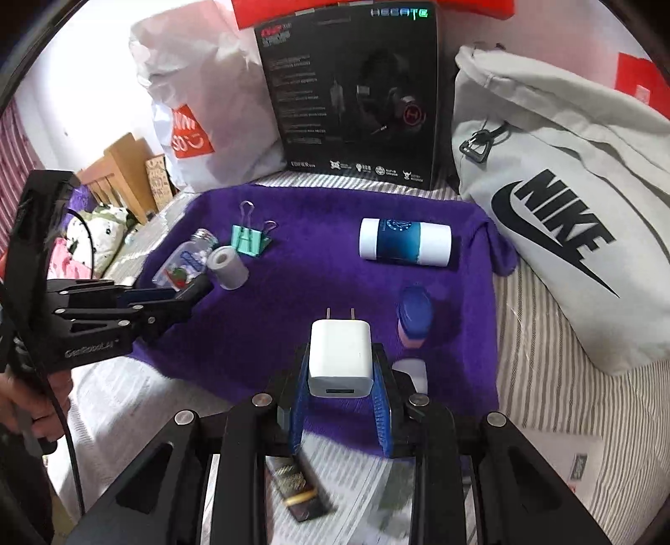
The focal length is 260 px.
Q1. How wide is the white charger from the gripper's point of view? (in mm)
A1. 27mm

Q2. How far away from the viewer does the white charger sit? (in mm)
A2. 109mm

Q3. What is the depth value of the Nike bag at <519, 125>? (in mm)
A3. 161mm

